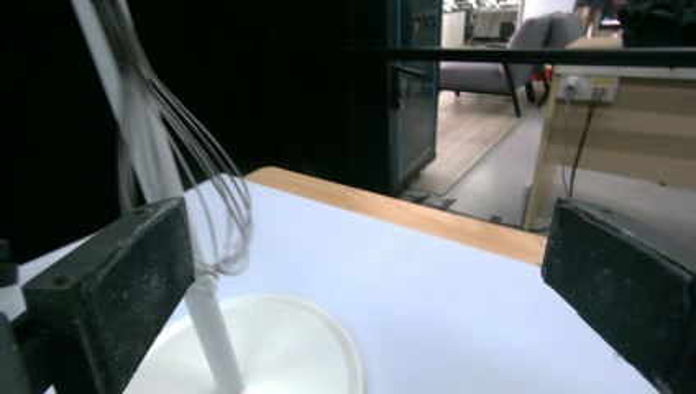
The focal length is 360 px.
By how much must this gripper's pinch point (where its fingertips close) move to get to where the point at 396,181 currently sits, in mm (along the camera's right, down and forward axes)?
(246, -85, 1745)

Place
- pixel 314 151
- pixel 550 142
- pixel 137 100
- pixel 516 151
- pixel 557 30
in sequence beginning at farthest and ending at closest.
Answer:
pixel 557 30, pixel 516 151, pixel 314 151, pixel 550 142, pixel 137 100

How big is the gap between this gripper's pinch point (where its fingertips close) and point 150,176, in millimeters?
135

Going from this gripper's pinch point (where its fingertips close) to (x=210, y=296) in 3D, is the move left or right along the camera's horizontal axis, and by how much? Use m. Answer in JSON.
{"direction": "left", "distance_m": 0.095}

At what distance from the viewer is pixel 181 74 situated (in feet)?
3.828

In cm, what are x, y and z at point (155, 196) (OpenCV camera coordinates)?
(-10.2, 0.0, 18.9)

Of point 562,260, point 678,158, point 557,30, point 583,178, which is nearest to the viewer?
point 562,260

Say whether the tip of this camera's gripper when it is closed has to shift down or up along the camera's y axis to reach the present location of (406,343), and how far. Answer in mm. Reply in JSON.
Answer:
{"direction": "down", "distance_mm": 125}

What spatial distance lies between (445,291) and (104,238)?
34.7 cm

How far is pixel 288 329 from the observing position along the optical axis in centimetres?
32.8

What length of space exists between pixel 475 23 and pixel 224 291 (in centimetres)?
451.6

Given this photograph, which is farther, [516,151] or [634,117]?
[516,151]

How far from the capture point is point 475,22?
4.061m

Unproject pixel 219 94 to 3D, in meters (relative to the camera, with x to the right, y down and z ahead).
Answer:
(-0.469, -0.374, 1.301)

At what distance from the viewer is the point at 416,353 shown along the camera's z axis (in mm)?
307

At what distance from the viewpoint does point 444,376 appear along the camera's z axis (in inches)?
11.25

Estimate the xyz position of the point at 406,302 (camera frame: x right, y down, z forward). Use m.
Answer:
(0.059, 0.107, 0.360)

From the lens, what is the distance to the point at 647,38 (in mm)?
1075

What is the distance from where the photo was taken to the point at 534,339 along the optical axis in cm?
31.1

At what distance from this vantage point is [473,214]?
1.750m

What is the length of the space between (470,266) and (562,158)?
124.5 cm

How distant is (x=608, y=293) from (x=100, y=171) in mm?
1292

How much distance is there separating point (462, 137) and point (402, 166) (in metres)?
1.031

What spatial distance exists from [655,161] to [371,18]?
44.92 inches

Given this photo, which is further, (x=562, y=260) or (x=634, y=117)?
(x=634, y=117)

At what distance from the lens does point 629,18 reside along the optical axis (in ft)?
3.694

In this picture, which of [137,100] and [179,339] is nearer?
[137,100]
